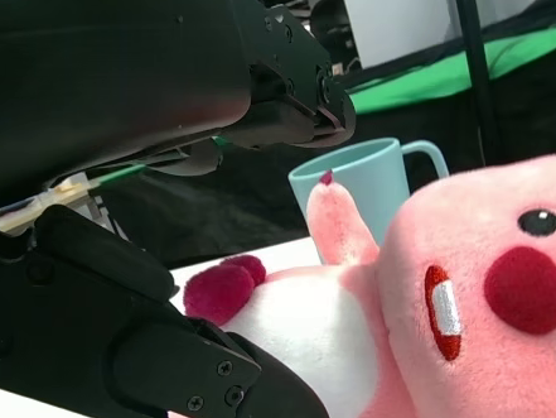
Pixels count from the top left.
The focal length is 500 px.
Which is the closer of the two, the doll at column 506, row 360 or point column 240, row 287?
doll at column 506, row 360
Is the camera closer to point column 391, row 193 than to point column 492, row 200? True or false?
False.
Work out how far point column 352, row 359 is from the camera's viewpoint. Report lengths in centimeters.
15.4
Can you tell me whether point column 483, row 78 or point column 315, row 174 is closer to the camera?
point column 315, row 174
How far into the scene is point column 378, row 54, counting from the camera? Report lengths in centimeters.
249.3
